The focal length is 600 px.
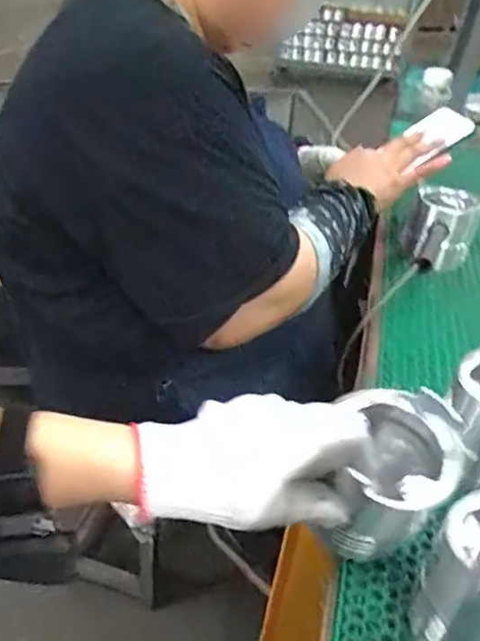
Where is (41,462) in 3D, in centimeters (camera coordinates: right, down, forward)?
(-11.1, 7.9, 31.3)

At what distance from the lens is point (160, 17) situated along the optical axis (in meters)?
0.70

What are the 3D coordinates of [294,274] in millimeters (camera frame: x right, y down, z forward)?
(48, -42, 605)

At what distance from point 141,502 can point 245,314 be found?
313 mm

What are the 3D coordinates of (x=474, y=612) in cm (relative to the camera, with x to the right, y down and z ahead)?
(13.1, 16.9, 35.1)

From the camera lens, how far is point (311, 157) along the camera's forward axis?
0.96 meters

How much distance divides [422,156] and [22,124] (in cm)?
49.3

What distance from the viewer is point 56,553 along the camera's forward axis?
330 mm

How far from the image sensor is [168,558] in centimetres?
113.8

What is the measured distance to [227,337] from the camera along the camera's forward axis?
24.75 inches

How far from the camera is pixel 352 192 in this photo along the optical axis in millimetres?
761

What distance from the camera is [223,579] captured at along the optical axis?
3.909 feet

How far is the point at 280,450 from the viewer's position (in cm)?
34.7

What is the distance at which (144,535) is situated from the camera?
0.93 metres
